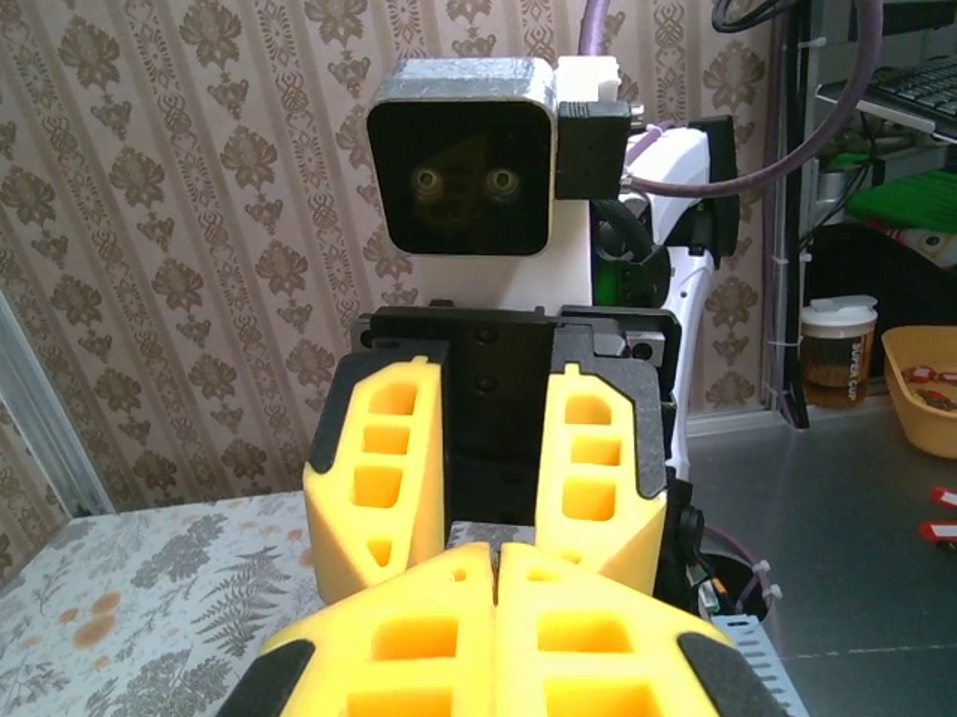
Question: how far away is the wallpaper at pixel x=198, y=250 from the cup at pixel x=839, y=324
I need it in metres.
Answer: 0.804 m

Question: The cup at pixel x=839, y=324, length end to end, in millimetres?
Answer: 143 mm

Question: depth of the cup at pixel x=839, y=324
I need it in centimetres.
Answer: 71.3 cm

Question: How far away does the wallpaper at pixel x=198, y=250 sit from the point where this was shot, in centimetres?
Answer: 72.9 cm

